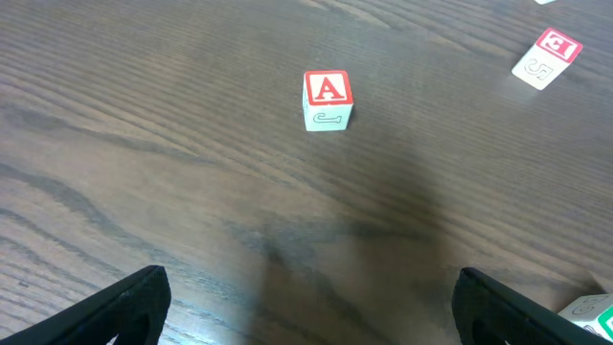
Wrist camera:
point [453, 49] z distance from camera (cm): 27.5
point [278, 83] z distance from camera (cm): 24.3
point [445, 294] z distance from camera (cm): 18.3
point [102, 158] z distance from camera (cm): 20.6
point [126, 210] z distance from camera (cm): 19.3
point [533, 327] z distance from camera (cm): 6.3
